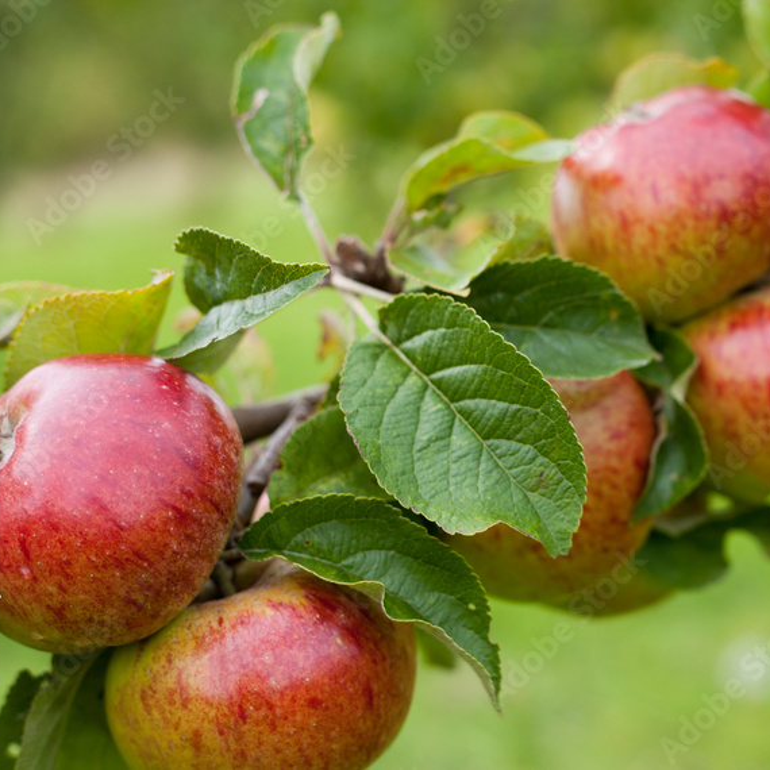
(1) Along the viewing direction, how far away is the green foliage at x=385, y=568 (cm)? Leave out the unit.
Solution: 41.0
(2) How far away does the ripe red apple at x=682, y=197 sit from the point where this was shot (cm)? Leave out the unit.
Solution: 46.2
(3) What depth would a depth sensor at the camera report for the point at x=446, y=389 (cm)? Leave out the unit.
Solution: 41.5
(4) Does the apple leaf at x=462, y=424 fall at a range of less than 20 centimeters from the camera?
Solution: Nope
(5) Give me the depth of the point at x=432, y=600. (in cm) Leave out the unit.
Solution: 40.9
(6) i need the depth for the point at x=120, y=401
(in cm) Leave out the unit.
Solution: 39.5
